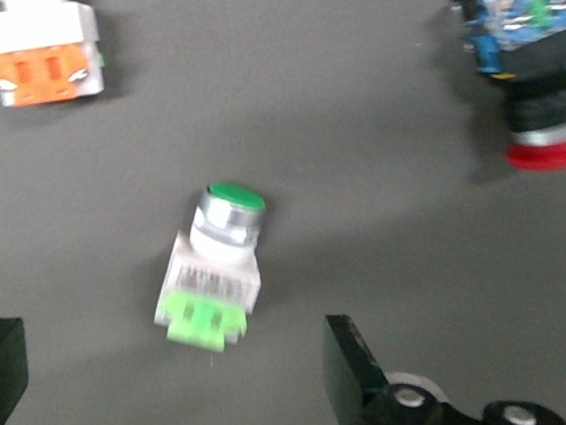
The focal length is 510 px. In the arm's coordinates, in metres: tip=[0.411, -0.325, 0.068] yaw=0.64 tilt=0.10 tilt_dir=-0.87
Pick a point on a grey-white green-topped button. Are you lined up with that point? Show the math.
Grey-white green-topped button: pixel (210, 276)
Spot straight below the gripper: (182, 293)
Offset right in the picture ≈ 0.012 m
Offset up in the picture ≈ 0.007 m
Picture right, in the arm's axes = (cos(yaw), sin(yaw)) = (cos(0.64), sin(0.64)) = (0.802, 0.597)
Picture up, in the arm's axes = (-sin(yaw), cos(yaw)) = (-0.597, 0.802)
Move = offset right × picture right + offset up × picture up = 0.012 × (0.802, 0.597) + 0.007 × (-0.597, 0.802) = (0.005, 0.013) m
Goal = tip + move = (0.411, -0.325) + (0.005, 0.013) = (0.416, -0.312) m
Distance to move = √(0.005² + 0.013²) = 0.014 m
Lined up (within 0.02 m)? 0.014 < 0.02, so yes
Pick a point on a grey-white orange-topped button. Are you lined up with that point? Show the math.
Grey-white orange-topped button: pixel (38, 32)
Spot straight below the gripper: (182, 293)
Offset right in the picture ≈ -0.048 m
Offset up in the picture ≈ 0.103 m
Picture right, in the arm's axes = (cos(yaw), sin(yaw)) = (cos(0.64), sin(0.64)) = (0.802, 0.597)
Picture up, in the arm's axes = (-sin(yaw), cos(yaw)) = (-0.597, 0.802)
Move = offset right × picture right + offset up × picture up = -0.048 × (0.802, 0.597) + 0.103 × (-0.597, 0.802) = (-0.100, 0.054) m
Goal = tip + move = (0.411, -0.325) + (-0.100, 0.054) = (0.311, -0.271) m
Distance to move = √((-0.100)² + 0.054²) = 0.114 m
Lined up (within 0.02 m)? 0.114 ≥ 0.02, so no
